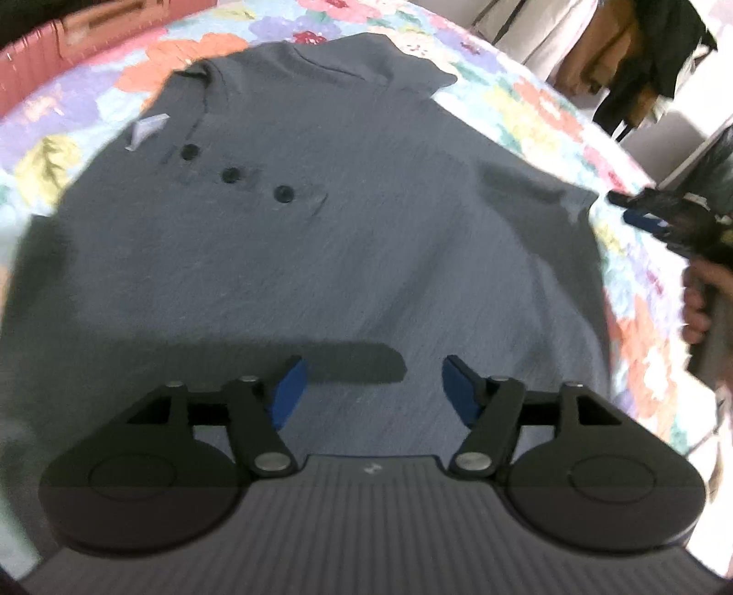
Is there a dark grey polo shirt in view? yes
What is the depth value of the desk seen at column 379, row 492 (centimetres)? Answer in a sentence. I can't see the desk here.
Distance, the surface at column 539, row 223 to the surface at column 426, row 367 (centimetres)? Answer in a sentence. That's roughly 17.0 centimetres.
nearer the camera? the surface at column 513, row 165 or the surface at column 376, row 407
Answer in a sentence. The surface at column 376, row 407 is closer to the camera.
